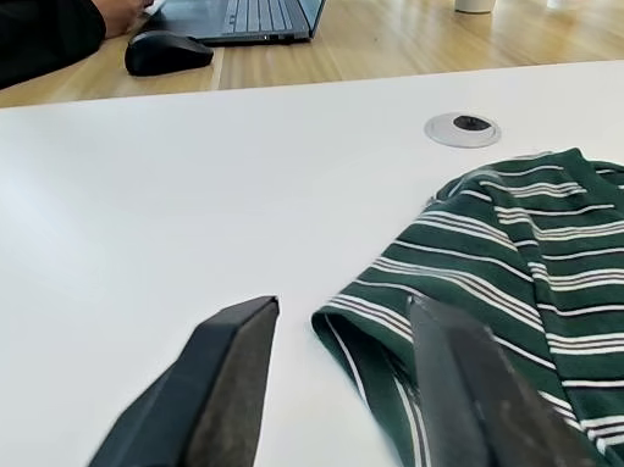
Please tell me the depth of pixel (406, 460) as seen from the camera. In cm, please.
12.2 cm.
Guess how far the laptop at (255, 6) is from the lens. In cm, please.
58.9 cm.
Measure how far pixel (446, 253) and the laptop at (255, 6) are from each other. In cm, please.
55.0 cm.
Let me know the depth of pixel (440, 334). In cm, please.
7.2 cm.
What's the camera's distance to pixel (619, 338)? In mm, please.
147 mm.
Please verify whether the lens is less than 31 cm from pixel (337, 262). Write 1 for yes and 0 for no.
1
